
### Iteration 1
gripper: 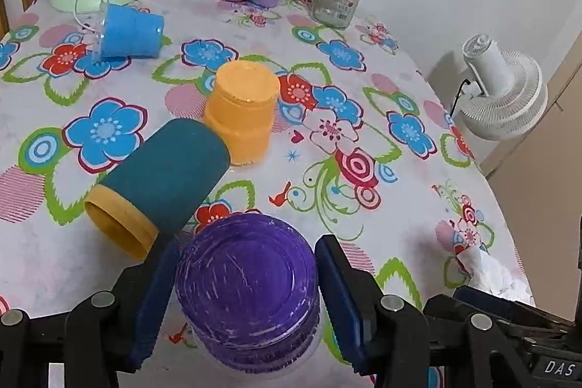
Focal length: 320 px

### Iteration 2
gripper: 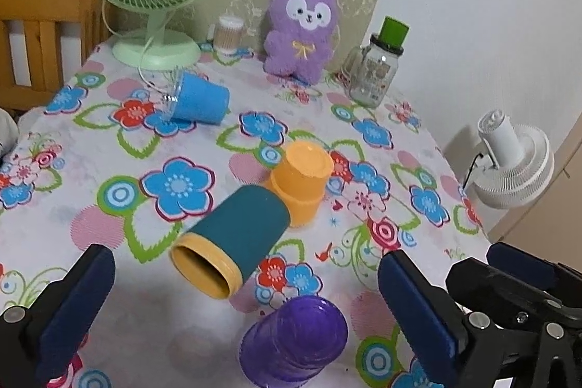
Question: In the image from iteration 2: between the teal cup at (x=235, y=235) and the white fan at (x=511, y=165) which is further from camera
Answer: the white fan

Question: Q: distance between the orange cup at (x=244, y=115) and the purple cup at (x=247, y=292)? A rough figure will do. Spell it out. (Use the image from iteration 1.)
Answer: seven inches

